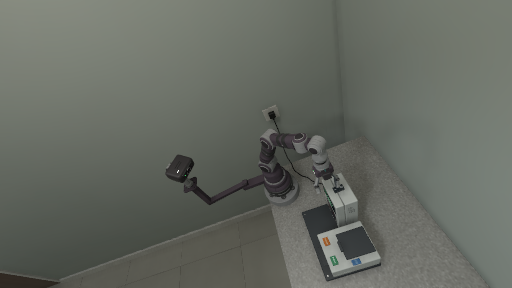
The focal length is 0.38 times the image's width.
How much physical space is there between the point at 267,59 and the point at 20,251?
8.028 feet

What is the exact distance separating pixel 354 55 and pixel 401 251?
77.0 cm

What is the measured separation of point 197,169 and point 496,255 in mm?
1337

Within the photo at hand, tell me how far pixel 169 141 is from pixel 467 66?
1210 mm

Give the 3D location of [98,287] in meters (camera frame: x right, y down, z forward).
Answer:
(-1.568, 1.428, 2.076)

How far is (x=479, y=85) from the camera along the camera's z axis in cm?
42.2

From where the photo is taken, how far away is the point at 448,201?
0.653 meters

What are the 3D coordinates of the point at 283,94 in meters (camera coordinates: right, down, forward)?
(0.147, -0.264, 1.111)

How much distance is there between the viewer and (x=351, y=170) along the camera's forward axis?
3.275 ft

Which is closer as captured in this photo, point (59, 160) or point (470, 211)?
point (470, 211)

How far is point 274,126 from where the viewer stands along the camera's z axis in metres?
1.257

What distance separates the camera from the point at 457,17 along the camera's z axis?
41.2 cm

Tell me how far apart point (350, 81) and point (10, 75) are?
56.54 inches

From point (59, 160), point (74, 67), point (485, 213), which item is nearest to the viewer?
point (485, 213)

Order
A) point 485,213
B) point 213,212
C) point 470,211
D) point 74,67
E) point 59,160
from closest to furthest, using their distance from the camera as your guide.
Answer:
point 485,213
point 470,211
point 74,67
point 59,160
point 213,212

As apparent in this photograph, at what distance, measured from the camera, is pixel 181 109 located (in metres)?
1.062

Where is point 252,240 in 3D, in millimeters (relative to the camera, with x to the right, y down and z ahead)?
(-31, 850, 1836)

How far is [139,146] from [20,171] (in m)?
0.653

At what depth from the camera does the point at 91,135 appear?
3.516ft

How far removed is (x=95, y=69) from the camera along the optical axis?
33.90 inches

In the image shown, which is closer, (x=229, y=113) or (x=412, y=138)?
(x=412, y=138)

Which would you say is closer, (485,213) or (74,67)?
(485,213)

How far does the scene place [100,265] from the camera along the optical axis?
6.946ft
